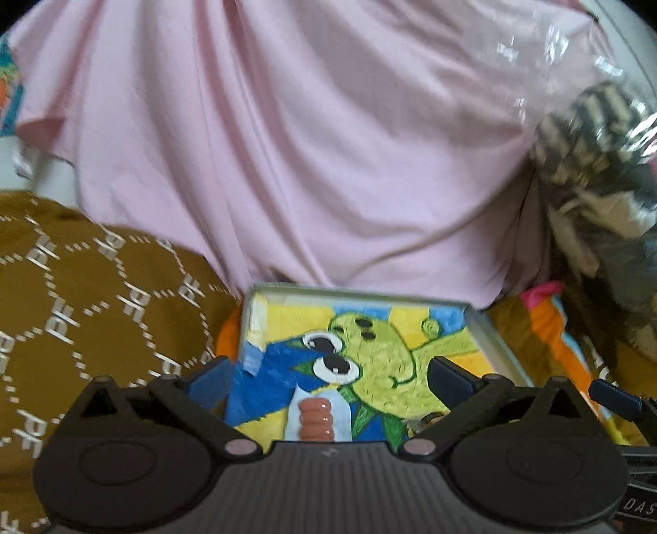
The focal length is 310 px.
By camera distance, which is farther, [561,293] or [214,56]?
[561,293]

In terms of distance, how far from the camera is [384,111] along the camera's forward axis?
37.5 centimetres

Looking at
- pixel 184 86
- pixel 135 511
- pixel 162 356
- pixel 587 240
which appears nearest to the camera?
pixel 135 511

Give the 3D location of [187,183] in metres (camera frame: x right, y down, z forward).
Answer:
(-0.170, -0.120, 0.317)

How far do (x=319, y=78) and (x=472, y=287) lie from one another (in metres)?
0.404

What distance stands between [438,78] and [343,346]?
0.427 meters

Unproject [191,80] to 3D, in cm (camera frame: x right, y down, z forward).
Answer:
(-16.1, -23.7, 26.6)

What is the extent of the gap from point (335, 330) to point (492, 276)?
12.14 inches

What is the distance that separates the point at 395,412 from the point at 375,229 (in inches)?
9.30

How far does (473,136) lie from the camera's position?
0.422 meters

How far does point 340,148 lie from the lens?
1.224ft

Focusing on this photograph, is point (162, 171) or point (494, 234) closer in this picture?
point (162, 171)

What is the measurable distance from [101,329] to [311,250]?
272 mm

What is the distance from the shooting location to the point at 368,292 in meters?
0.432

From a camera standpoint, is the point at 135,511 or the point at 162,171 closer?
the point at 135,511

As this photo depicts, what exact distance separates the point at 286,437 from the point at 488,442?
8.97 inches

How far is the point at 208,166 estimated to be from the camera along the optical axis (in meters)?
0.312

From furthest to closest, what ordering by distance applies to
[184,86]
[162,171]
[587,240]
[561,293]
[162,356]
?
[561,293] → [587,240] → [162,171] → [184,86] → [162,356]

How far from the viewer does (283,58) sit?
30.6 cm

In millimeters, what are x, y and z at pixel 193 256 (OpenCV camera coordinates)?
(-161, -34, 329)

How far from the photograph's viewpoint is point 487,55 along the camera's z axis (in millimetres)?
350

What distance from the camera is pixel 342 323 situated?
41.0cm

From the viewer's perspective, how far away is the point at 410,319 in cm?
44.0
